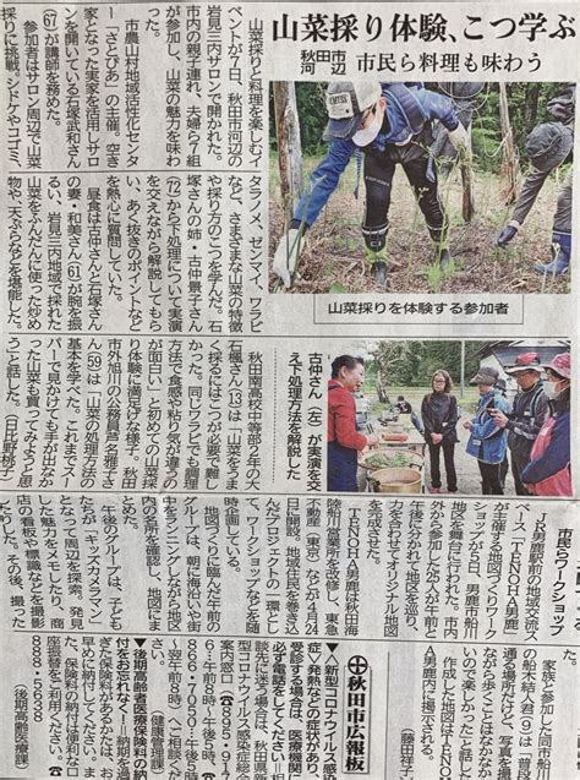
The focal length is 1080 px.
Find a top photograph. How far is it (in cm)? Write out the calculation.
Position in the image: (421, 186)
Opposite edges: (269, 189), (570, 186)
Apparent size = sqrt((570 - 269)^2 + (189 - 186)^2) = 301 px
True size: about 7.6 cm
Depth = focal length * true size / apparent size = 1080 * 7.6 / 301 = 27.3 cm
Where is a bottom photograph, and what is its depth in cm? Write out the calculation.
Position in the image: (449, 418)
Opposite edges: (329, 420), (569, 415)
Apparent size = sqrt((569 - 329)^2 + (420 - 415)^2) = 240 px
True size: about 6.1 cm
Depth = focal length * true size / apparent size = 1080 * 6.1 / 240 = 27.4 cm
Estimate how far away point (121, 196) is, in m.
0.275
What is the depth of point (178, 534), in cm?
27.7
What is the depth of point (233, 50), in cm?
27.2
